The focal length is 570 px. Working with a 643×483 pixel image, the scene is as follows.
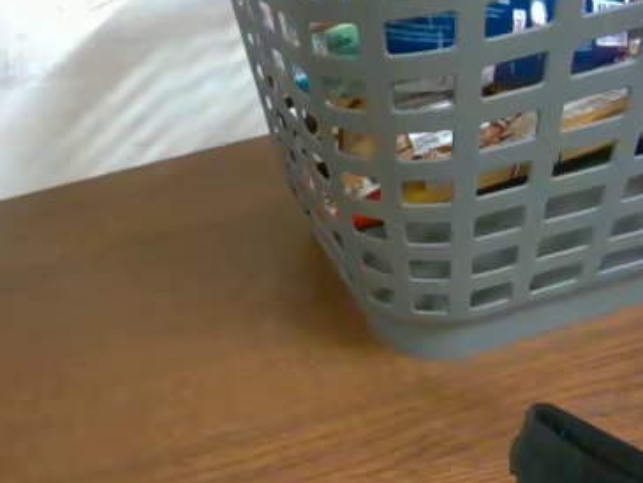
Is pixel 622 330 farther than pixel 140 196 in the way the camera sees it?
No

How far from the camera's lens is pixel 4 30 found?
502mm

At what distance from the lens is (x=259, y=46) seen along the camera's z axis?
33.0 cm

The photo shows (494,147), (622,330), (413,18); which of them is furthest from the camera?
(622,330)

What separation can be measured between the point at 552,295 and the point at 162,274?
0.264 metres

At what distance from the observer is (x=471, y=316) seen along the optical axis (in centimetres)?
30.6

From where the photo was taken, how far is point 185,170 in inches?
22.69

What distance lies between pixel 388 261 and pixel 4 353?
274 mm

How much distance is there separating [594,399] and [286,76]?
0.219 meters

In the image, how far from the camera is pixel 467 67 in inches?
8.32

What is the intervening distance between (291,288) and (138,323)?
109 mm

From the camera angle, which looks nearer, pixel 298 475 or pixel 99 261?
pixel 298 475

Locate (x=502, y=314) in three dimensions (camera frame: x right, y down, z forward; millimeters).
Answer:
(93, 38, 320)

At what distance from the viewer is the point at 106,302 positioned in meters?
0.409

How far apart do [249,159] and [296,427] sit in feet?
1.095

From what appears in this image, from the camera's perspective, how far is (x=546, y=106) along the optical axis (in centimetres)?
23.5

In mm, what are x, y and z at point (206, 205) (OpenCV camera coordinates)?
(-104, -33, 511)

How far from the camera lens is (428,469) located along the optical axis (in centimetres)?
27.7

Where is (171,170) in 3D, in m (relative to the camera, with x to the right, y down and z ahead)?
(-0.156, -0.074, 0.581)

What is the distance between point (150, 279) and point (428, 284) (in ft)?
0.752

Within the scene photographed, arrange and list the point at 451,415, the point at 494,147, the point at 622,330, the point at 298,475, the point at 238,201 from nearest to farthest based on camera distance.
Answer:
the point at 494,147
the point at 298,475
the point at 451,415
the point at 622,330
the point at 238,201

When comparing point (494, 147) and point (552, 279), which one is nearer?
point (494, 147)

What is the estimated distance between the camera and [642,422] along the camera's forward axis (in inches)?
11.44
